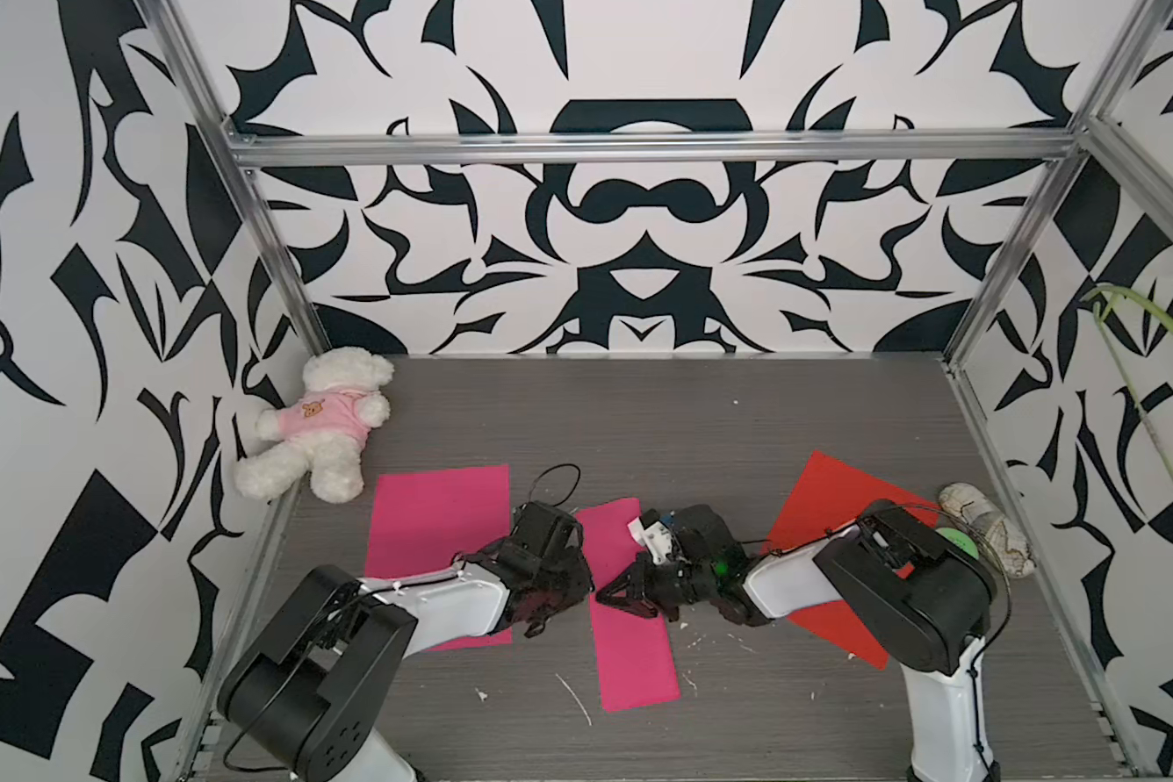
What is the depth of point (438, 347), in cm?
126.1
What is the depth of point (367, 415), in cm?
103.3
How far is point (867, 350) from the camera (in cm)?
128.0
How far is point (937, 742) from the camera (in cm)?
61.4
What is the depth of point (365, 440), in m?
1.068
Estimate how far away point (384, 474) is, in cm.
106.1
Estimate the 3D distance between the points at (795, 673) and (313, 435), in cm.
77.9
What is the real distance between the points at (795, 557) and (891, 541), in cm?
10.0
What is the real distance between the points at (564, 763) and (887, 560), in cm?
47.0
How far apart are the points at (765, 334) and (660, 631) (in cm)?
60.9
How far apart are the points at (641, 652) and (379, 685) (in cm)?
47.2
